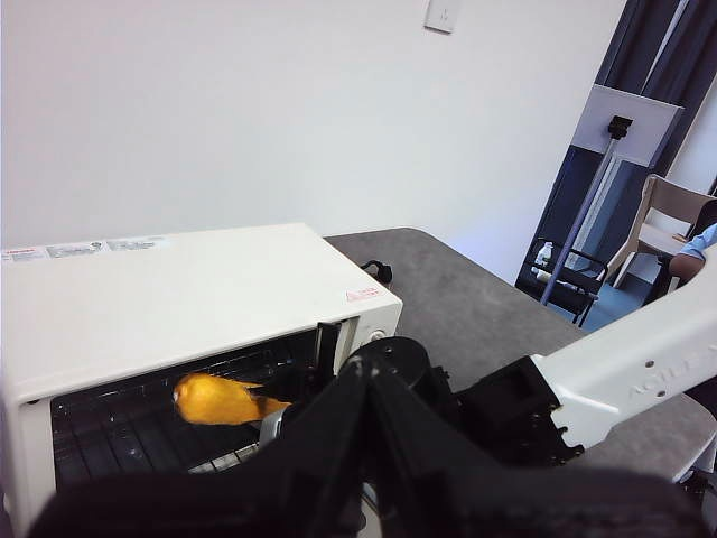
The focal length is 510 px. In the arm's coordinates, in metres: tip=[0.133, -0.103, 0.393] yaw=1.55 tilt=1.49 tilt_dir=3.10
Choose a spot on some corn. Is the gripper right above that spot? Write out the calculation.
Corn: pixel (219, 398)
Where the gripper would land: below the image
Gap right in the image ≈ -0.075 m
Gap up in the image ≈ 0.233 m
Image right, in the arm's axes = (cos(yaw), sin(yaw)) = (cos(1.55), sin(1.55)) = (0.021, 1.000)
Image up, in the arm's axes = (-sin(yaw), cos(yaw)) = (-1.000, 0.021)
Move = gap right × image right + gap up × image up = -0.075 × (0.021, 1.000) + 0.233 × (-1.000, 0.021) = (-0.235, -0.070) m
Target = tip + move = (0.133, -0.103) + (-0.235, -0.070) = (-0.102, -0.173) m
Length of the move = √((-0.235)² + (-0.070)²) = 0.245 m
Lined up (within 0.02 m)? 0.245 ≥ 0.02, so no
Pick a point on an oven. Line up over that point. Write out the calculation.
Oven: pixel (168, 280)
Where the gripper would land: below the image
Gap right in the image ≈ -0.153 m
Gap up in the image ≈ 0.336 m
Image right, in the arm's axes = (cos(yaw), sin(yaw)) = (cos(1.55), sin(1.55)) = (0.021, 1.000)
Image up, in the arm's axes = (-sin(yaw), cos(yaw)) = (-1.000, 0.021)
Move = gap right × image right + gap up × image up = -0.153 × (0.021, 1.000) + 0.336 × (-1.000, 0.021) = (-0.339, -0.146) m
Target = tip + move = (0.133, -0.103) + (-0.339, -0.146) = (-0.206, -0.249) m
Length of the move = √((-0.339)² + (-0.146)²) = 0.369 m
Lined up before moving (within 0.02 m)? 0.369 ≥ 0.02, so no
